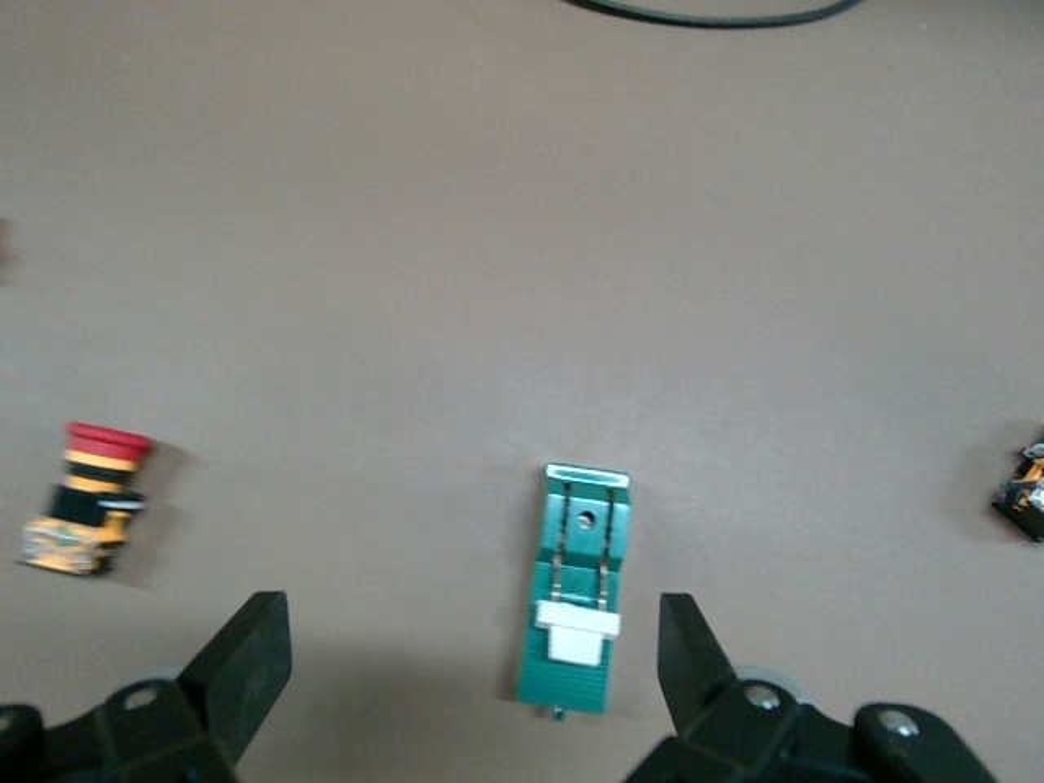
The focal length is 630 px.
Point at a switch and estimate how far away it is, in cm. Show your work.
Position in the image: (575, 604)
Endpoints: (531, 587), (618, 598)
Size in pixels = sqrt((618 - 531)^2 + (598 - 587)^2) = 88 px
Physical size ≈ 4.4 cm
Depth = focal length * physical size / size in pixels = 630 * 4.4 / 88 = 31.5 cm
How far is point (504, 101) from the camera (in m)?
0.407
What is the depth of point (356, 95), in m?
0.405
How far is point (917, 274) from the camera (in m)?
0.387
